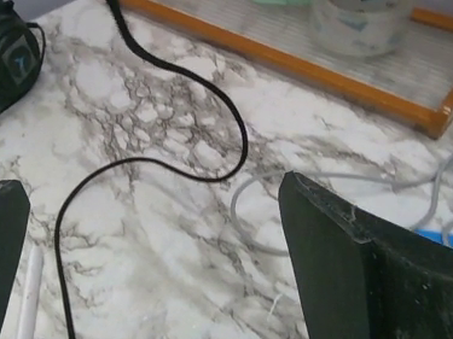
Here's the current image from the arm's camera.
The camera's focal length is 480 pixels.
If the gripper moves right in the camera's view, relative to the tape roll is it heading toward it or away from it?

toward it

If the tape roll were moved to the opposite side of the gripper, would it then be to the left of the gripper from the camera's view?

yes

